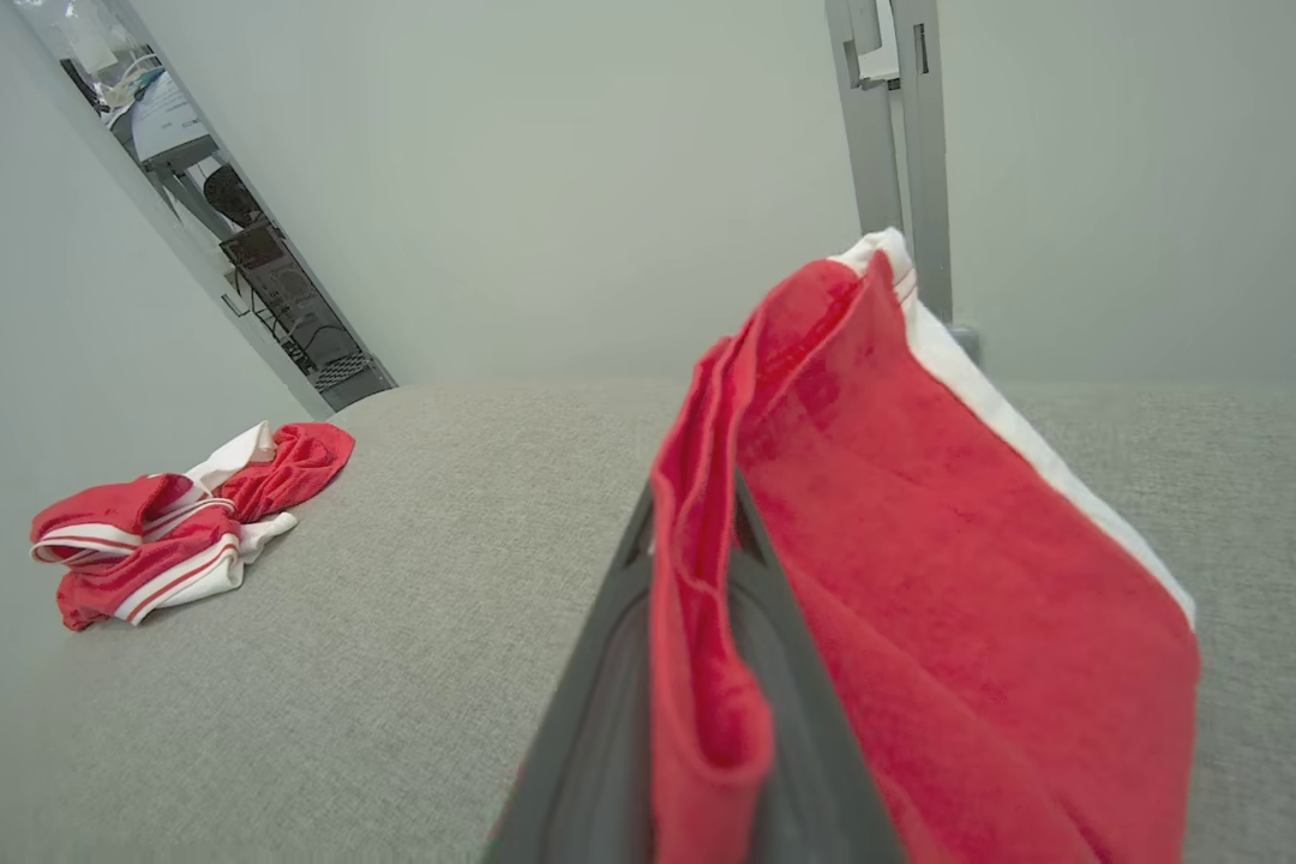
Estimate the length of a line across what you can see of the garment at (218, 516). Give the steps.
Actual size: about 20.1 cm
Edges: (65, 575), (337, 472)
Apparent size = sqrt((337 - 65)^2 + (575 - 472)^2) = 291 px
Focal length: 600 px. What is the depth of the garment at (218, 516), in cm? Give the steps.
Depth = focal length * actual size / apparent size = 600 * 20.1 / 291 = 41.4 cm
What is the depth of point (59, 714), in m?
0.35
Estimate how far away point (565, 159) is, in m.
0.65
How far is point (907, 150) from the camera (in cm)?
49.6
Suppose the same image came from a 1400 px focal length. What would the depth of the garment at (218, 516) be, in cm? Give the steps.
Depth = focal length * actual size / apparent size = 1400 * 20.1 / 291 = 96.7 cm
